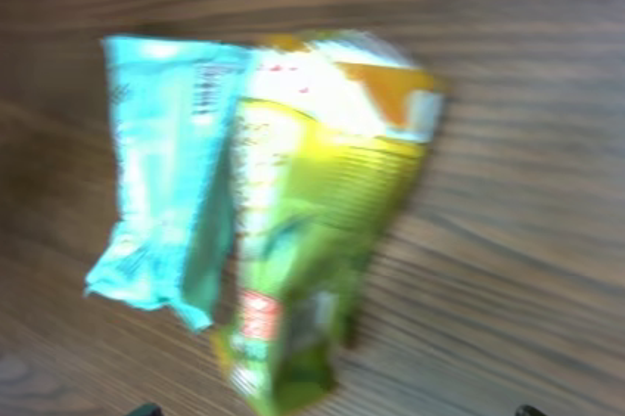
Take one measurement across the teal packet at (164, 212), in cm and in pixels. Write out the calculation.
True span ≈ 12.4 cm
Edges: (157, 307), (178, 41)
Apparent span = √((178 − 157)² + (307 − 41)²) = 267 px
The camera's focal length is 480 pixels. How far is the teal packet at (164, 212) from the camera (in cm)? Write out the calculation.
Distance from the camera = focal length × true span ÷ apparent span = 480 × 12.4 ÷ 267 = 22.3 cm
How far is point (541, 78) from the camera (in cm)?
17.1
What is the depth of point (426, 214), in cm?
19.3
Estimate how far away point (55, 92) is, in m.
0.27
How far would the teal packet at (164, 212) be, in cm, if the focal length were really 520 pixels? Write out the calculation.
Distance from the camera = focal length × true span ÷ apparent span = 520 × 12.4 ÷ 267 = 24.1 cm
